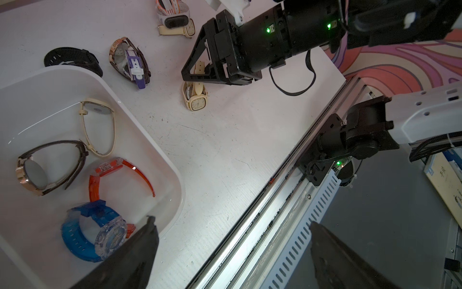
<question>How far must the arm move sideways so the gripper is aligned with the blue watch at (109, 240)?</question>
<answer>14.8 cm left</answer>
<question>Right or left: which way to slide the gripper toward the white storage box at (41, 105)?</question>
<answer>Left</answer>
<question>How far is the beige watch at (186, 30) from my fingertips?</question>
<answer>Around 37.2 cm</answer>
<question>Please report the distance between the lens and the blue watch at (109, 240).</question>
<answer>Around 19.5 cm</answer>
<question>How far must you still advance to be level with the white storage box?</question>
<answer>Around 16.1 cm</answer>
<question>Up-down offset from the TCP line to the blue watch at (109, 240), per the wrist camera?</question>
<answer>9.9 cm down</answer>
